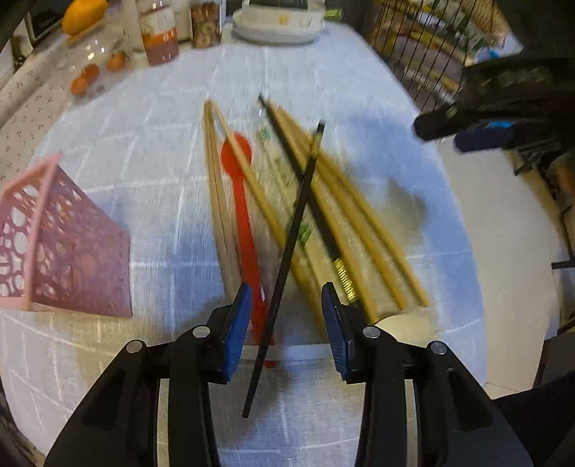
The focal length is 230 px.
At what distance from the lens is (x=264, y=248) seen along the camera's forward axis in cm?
16.1

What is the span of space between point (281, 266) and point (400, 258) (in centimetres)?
9.6

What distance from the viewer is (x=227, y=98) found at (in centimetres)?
22.1

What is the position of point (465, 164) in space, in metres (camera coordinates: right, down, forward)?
(0.602, -0.233, 0.571)

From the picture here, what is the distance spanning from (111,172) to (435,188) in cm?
33.4

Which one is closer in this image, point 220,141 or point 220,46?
point 220,141

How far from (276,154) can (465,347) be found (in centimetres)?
25.1

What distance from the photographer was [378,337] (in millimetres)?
73

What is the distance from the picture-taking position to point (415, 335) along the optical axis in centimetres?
13.5

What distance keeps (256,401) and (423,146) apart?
0.309m

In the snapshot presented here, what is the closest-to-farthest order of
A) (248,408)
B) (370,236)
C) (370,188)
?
(248,408)
(370,236)
(370,188)

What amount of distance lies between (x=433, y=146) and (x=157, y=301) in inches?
13.24

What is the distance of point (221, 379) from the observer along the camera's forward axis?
64 millimetres

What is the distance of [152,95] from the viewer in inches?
8.54

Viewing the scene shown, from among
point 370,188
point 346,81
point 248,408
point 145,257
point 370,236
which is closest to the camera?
point 248,408

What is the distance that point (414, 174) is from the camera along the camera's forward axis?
208mm

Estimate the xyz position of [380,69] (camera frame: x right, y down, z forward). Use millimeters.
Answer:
(163, -289, 301)

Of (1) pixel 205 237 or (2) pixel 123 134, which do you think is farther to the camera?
(2) pixel 123 134

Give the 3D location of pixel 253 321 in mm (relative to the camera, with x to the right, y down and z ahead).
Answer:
(-23, 57, 141)

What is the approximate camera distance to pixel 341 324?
0.275ft

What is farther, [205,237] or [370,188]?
[370,188]

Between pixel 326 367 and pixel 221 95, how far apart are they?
0.934ft

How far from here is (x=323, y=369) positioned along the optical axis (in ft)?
0.437
